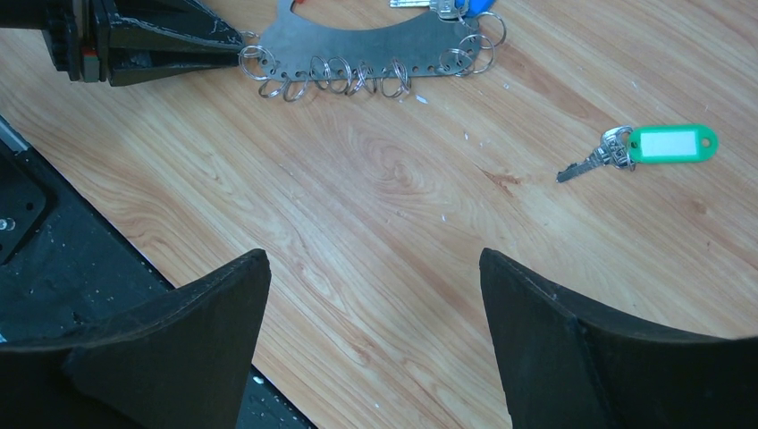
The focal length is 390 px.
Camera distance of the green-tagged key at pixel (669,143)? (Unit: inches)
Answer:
roughly 8.7 inches
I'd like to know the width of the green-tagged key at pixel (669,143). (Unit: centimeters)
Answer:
roughly 2.2 centimeters
